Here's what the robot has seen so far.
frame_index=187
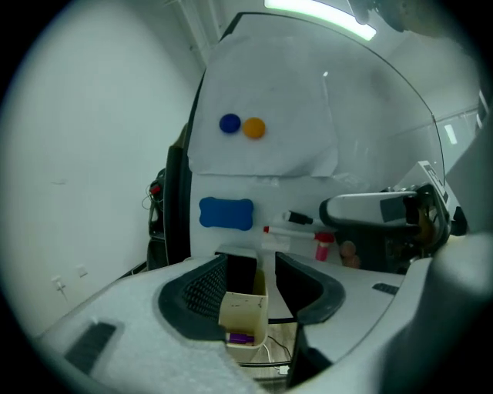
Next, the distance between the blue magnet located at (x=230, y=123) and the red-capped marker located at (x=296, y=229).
0.170 m
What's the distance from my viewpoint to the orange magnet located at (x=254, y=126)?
0.138 m
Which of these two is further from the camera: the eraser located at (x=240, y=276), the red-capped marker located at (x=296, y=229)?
The red-capped marker
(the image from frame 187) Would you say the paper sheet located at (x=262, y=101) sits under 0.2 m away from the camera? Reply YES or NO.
YES
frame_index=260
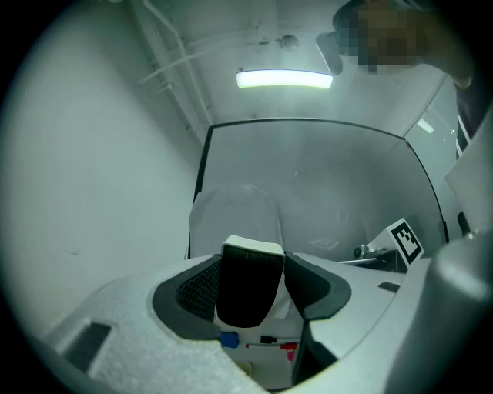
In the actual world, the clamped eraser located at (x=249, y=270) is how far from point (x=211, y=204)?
0.198 m
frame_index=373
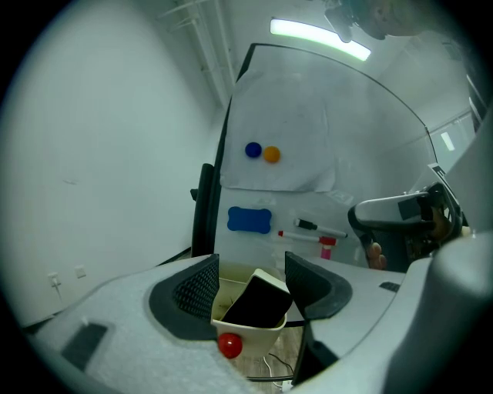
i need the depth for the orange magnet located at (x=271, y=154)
0.193 m
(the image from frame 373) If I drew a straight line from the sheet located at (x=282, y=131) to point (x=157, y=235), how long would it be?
1.561 m
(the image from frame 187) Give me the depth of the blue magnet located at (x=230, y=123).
0.138 m
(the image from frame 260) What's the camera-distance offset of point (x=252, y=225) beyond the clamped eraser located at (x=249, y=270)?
0.150 m
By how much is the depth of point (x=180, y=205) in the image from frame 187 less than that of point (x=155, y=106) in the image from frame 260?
0.991 m
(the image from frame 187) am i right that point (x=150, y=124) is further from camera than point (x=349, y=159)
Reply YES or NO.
YES
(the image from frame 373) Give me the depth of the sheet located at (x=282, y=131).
0.199 m
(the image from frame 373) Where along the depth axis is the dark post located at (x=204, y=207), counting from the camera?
0.191 m
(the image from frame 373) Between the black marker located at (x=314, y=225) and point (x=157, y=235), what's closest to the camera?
The black marker located at (x=314, y=225)
